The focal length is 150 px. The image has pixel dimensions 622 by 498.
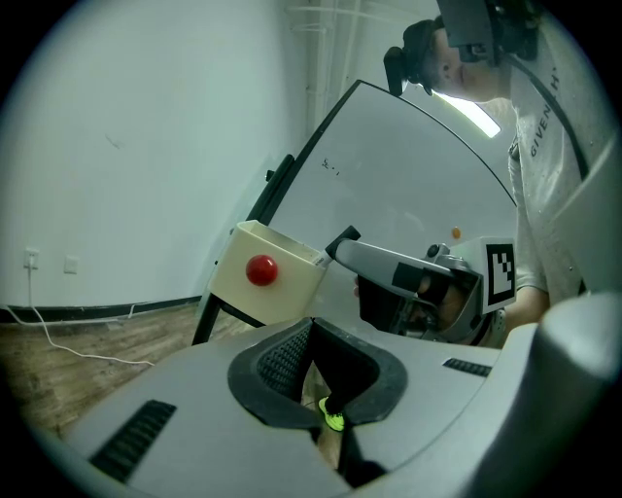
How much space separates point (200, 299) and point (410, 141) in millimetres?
2553

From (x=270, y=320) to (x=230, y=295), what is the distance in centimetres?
5.3

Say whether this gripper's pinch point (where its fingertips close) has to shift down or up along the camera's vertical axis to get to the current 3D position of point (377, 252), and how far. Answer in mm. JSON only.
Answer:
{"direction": "up", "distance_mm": 50}

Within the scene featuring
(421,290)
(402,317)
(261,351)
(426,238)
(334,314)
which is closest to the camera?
(261,351)

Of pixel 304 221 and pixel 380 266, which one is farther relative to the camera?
pixel 304 221

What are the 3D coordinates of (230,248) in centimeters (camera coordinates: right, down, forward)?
(-9.1, 0.0, 15.5)

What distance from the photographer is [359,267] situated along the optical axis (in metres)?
0.121

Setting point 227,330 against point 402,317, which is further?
point 227,330

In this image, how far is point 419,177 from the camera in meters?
0.320

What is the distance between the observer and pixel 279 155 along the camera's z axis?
2073 millimetres

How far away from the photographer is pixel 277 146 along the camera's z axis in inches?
75.96

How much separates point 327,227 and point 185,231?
160.0cm

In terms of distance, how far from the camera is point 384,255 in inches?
4.30

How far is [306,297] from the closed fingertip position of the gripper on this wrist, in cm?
4.7

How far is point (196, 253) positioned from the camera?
1.461 meters

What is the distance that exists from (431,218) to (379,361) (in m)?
0.395

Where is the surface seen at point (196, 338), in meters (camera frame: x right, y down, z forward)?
(-0.222, 0.178, 0.216)

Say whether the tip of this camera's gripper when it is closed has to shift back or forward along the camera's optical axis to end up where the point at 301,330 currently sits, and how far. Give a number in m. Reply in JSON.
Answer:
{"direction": "back", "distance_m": 0.019}

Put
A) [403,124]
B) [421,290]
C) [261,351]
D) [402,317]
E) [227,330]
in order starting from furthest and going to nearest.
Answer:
[227,330], [403,124], [402,317], [421,290], [261,351]

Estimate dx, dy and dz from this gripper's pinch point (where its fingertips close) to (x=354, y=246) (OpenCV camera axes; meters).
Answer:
(0.030, -0.055, 0.013)

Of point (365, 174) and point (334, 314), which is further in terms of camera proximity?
point (365, 174)

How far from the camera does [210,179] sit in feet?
4.080

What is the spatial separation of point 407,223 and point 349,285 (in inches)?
7.77

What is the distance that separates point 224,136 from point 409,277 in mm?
1799

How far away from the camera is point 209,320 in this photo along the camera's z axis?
0.226 m

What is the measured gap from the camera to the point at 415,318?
128 millimetres

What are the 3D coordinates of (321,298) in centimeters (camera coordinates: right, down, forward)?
(1.9, 8.9, 25.3)
